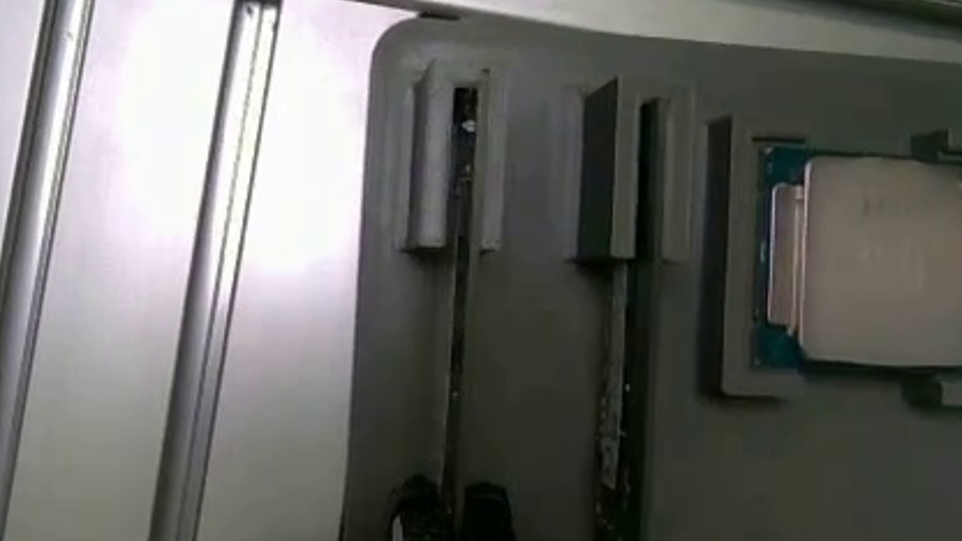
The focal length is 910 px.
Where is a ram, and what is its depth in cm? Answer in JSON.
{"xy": [461, 352], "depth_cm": 18.6}
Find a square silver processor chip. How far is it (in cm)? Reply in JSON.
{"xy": [877, 257], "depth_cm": 18.3}
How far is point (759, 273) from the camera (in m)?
0.18
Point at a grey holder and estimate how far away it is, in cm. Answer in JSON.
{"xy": [535, 144], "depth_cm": 19.0}
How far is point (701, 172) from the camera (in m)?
0.19
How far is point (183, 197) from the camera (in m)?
0.19
